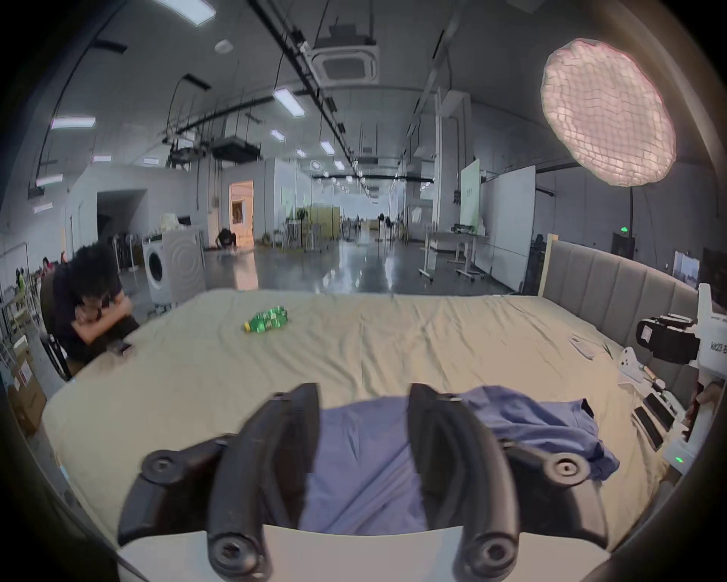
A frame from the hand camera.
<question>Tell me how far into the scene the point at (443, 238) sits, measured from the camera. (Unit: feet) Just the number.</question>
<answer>10.0</answer>
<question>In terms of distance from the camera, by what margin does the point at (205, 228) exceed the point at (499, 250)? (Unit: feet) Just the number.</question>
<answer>8.5</answer>
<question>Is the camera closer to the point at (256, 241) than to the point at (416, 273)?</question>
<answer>no</answer>
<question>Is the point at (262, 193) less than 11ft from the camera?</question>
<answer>no</answer>
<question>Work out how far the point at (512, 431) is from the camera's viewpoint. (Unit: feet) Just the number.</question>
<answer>1.0</answer>
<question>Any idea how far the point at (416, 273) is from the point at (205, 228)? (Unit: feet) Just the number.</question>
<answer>21.8</answer>
